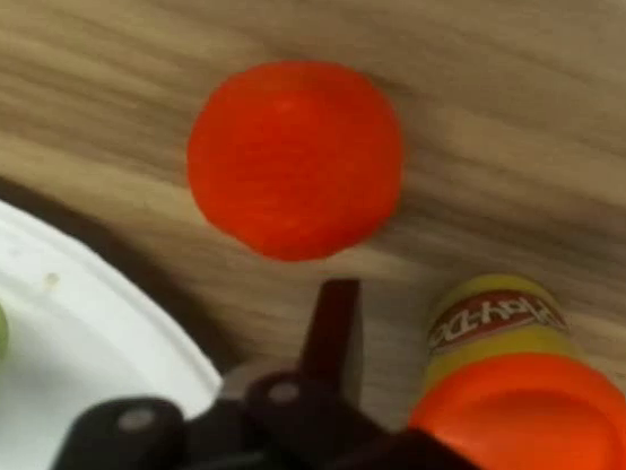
To pick up the round red-orange ball, how wide is it across?
A: 184 mm
B: 90 mm
C: 377 mm
D: 44 mm
=> D
Let me know the depth of the round red-orange ball.
A: 288 mm
B: 156 mm
=> B
What depth does the camera see the orange-lidded Play-Doh can at?
A: 166 mm
B: 101 mm
C: 273 mm
D: 61 mm
=> A
